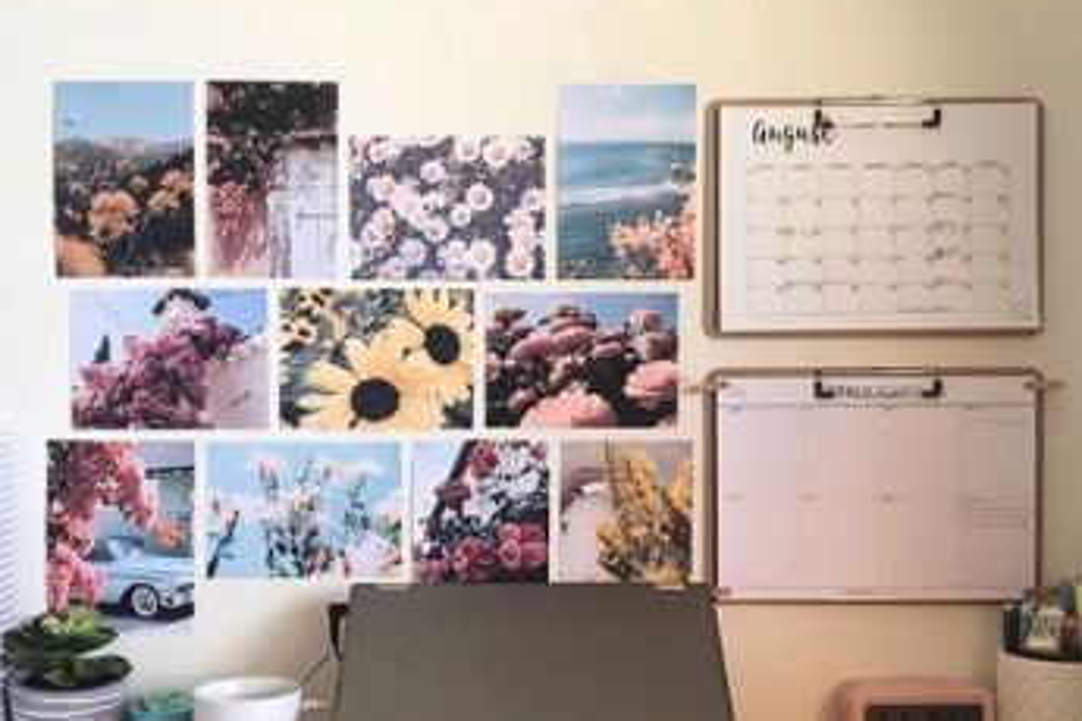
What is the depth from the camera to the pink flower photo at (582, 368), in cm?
158.6
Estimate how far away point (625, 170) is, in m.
1.582
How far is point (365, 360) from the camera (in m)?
1.588
